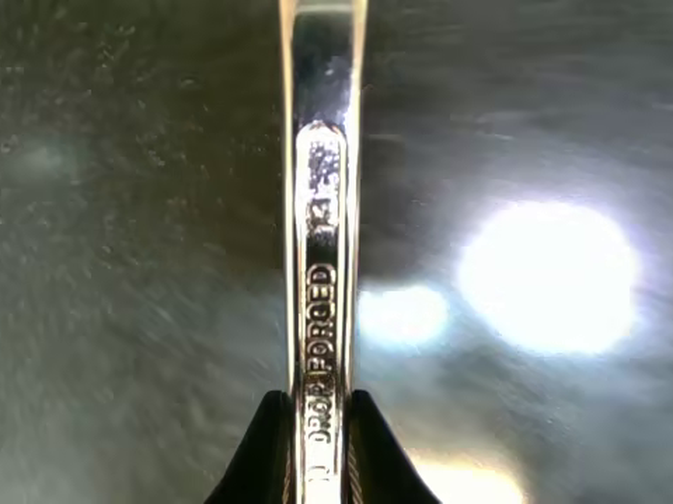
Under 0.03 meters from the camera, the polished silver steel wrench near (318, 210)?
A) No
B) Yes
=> A
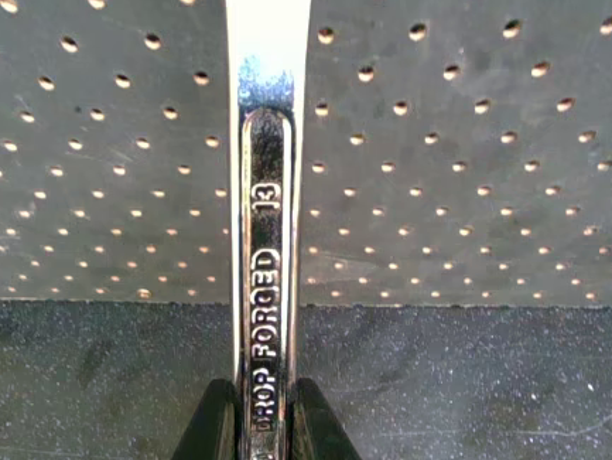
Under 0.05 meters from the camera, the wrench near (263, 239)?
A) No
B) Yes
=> A
